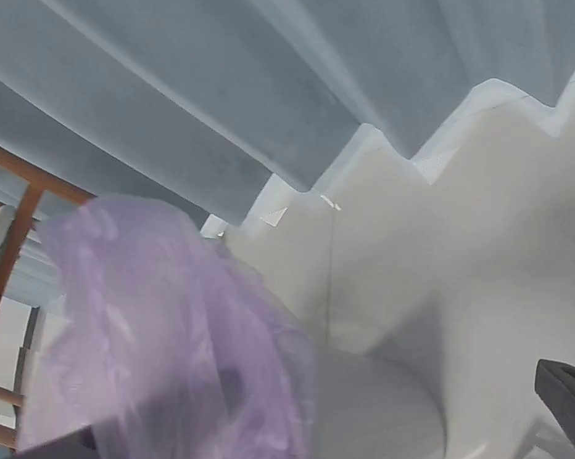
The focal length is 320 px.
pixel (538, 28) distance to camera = 220 mm.
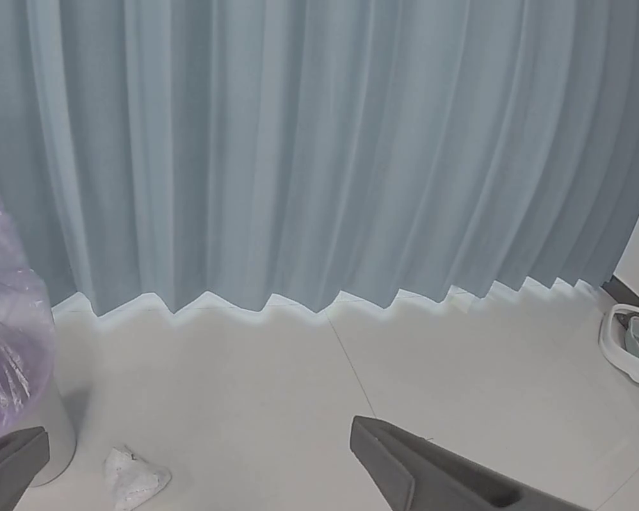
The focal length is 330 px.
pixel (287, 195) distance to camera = 733 mm.
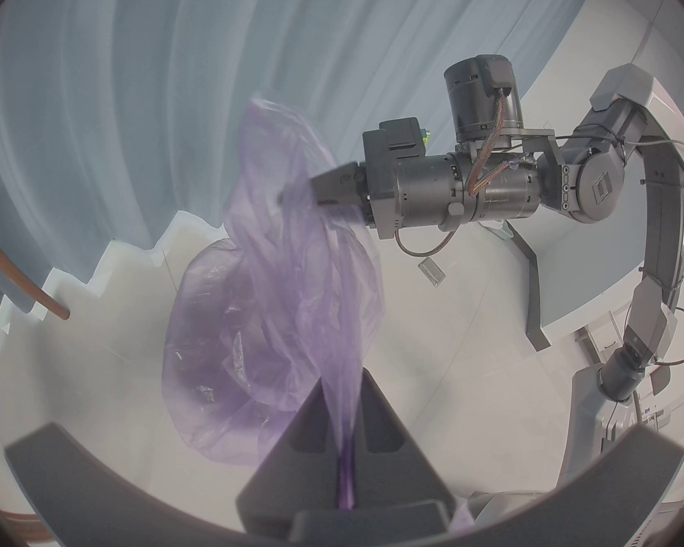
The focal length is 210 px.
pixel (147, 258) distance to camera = 425 mm.
